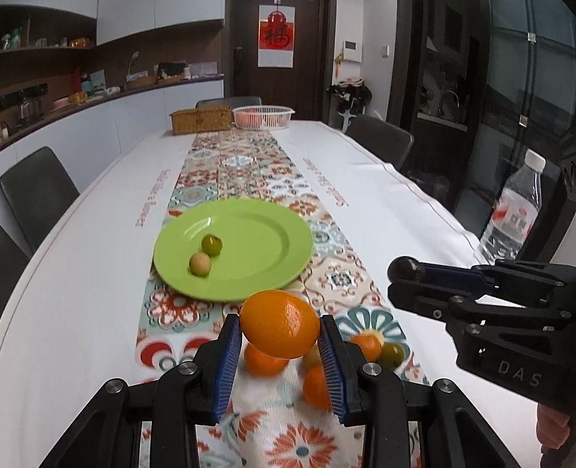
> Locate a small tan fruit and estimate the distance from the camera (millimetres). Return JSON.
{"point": [200, 264], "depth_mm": 292}
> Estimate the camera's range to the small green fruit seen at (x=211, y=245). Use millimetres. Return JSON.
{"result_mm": 321}
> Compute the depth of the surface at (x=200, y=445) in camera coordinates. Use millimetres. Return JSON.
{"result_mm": 145}
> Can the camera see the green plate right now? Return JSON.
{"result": true}
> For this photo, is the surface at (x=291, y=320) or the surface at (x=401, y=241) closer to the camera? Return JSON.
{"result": "surface at (x=291, y=320)"}
